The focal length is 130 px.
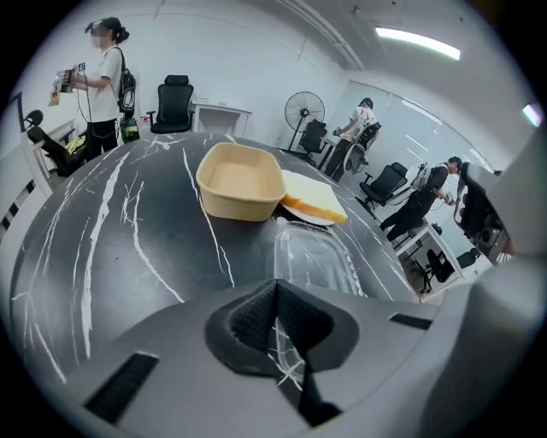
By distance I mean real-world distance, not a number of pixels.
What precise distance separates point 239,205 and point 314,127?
340.0 cm

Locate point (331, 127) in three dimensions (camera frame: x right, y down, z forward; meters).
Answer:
(1.425, -2.264, 2.634)

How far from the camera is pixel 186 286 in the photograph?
94 millimetres

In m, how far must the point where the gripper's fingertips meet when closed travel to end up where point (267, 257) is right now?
0.036

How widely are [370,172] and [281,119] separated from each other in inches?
82.86

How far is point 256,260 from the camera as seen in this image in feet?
0.443

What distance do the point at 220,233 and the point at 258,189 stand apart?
0.371 ft

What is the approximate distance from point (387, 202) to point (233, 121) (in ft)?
9.798

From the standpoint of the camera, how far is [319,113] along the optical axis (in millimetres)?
2037

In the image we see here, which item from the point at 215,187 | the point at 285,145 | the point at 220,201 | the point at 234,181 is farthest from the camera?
the point at 285,145

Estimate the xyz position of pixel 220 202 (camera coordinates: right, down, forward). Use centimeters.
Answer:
(-5.7, -1.8, 13.4)

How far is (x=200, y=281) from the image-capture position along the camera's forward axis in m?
0.102

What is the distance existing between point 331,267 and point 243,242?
121mm

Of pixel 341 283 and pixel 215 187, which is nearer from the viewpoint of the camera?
pixel 341 283

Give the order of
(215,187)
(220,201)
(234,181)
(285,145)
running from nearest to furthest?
(220,201) → (215,187) → (234,181) → (285,145)

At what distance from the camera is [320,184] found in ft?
0.851

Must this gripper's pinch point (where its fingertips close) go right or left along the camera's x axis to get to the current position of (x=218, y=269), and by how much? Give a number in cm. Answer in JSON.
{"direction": "left", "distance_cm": 6.1}

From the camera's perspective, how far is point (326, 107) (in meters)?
2.321

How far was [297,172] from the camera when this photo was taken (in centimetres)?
35.0

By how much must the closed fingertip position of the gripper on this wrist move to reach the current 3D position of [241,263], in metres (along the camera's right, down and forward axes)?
(-0.041, -0.007, 0.017)

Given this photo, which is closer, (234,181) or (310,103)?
(234,181)

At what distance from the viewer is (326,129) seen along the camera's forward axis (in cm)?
274.2

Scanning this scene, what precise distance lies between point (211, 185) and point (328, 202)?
198 millimetres

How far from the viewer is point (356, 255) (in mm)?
193

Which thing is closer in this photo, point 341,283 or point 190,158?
point 341,283

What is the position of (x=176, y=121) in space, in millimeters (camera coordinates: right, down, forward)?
(-1346, -1346, 1283)

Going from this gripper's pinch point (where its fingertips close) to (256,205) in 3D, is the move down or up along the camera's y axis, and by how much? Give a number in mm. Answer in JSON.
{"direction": "up", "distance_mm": 68}
